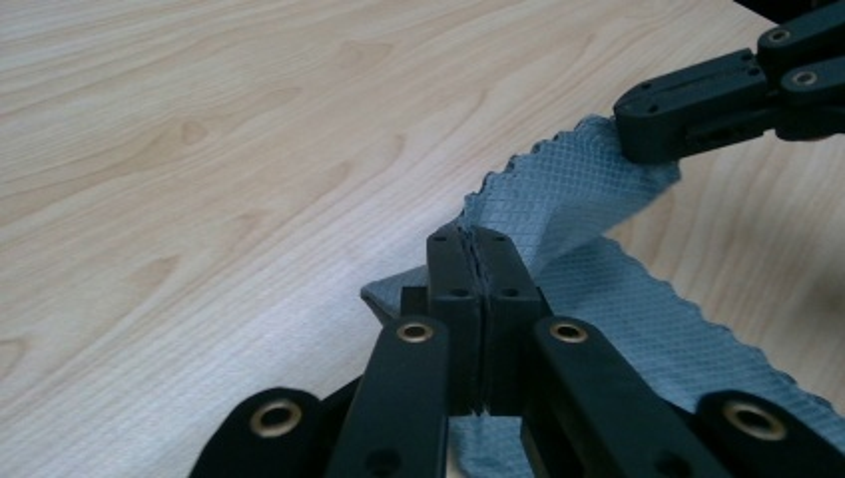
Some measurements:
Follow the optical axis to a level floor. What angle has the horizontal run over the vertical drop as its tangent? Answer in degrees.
Around 34 deg
